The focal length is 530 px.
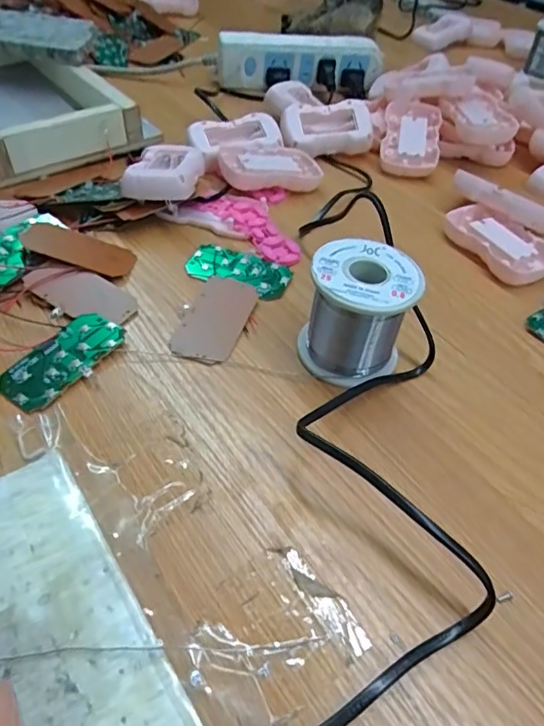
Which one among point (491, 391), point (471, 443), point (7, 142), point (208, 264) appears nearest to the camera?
point (471, 443)

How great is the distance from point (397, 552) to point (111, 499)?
138 mm

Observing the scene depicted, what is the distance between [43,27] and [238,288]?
0.428m

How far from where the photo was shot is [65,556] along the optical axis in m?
0.226

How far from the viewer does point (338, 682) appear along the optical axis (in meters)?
0.208

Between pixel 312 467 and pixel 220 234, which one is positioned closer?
pixel 312 467

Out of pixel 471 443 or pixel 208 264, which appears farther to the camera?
pixel 208 264

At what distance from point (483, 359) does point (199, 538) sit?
0.214 meters

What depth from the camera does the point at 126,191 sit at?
0.403 m

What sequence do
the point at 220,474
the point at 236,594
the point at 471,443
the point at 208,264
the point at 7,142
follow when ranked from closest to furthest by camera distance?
1. the point at 236,594
2. the point at 220,474
3. the point at 471,443
4. the point at 208,264
5. the point at 7,142

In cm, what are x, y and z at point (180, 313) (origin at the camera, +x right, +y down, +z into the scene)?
(-5.9, -3.2, 34.1)

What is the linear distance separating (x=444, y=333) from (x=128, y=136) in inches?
13.07

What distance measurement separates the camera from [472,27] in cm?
80.4

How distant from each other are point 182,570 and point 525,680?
150mm

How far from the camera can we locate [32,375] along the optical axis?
0.979 feet

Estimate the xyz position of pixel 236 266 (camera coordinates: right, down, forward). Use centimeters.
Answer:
(-2.6, -7.0, 38.2)

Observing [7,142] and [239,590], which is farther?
[7,142]

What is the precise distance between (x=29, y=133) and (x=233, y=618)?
0.402 meters

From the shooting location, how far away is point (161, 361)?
317 mm

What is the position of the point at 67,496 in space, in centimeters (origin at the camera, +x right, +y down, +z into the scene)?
(-9.6, 6.3, 24.7)

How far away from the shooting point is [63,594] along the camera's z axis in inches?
8.50

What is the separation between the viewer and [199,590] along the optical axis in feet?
0.745

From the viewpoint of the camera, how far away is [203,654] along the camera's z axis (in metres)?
0.209
